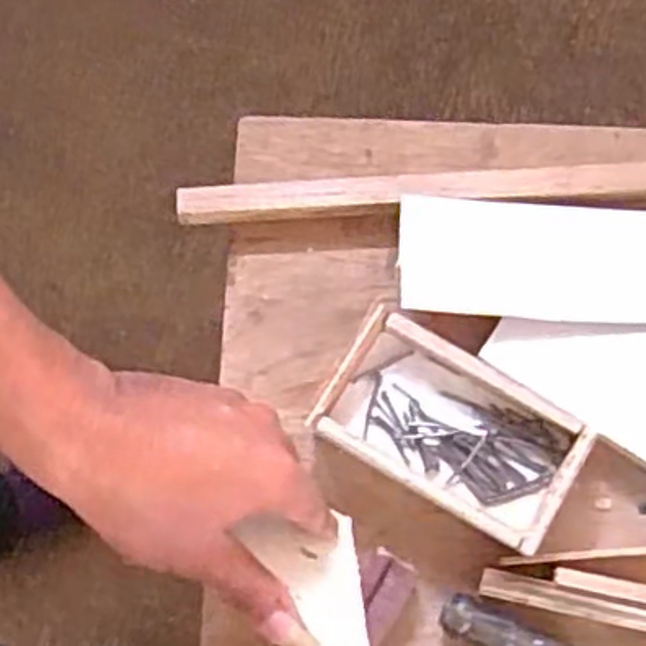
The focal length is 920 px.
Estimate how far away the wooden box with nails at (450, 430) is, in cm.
52.6
